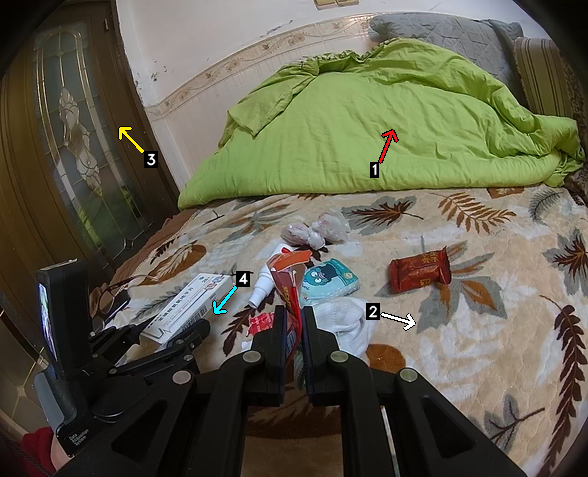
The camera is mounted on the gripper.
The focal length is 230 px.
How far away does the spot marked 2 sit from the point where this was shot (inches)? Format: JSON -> {"result_in": 7.5}
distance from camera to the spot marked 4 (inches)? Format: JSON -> {"result_in": 10.8}
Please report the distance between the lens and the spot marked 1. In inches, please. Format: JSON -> {"result_in": 17.4}
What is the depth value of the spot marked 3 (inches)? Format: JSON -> {"result_in": 28.1}
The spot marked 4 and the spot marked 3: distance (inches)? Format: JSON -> {"result_in": 42.0}
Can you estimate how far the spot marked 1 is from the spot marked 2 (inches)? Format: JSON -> {"result_in": 17.9}
